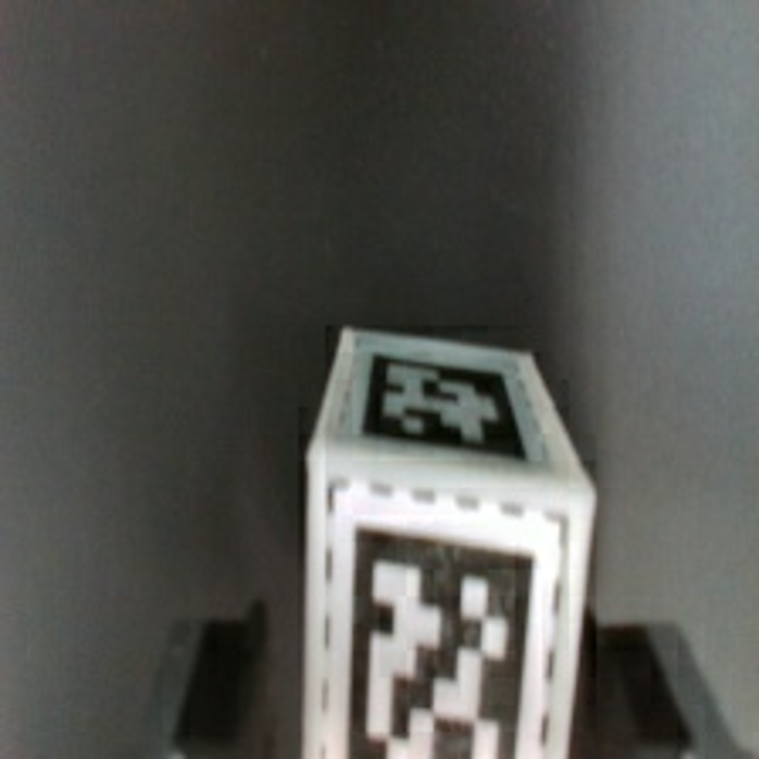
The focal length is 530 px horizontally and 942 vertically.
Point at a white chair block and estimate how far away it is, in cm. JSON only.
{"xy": [448, 509], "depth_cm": 5.9}
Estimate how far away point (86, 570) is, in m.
0.10
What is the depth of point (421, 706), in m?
0.06
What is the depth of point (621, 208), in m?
0.08
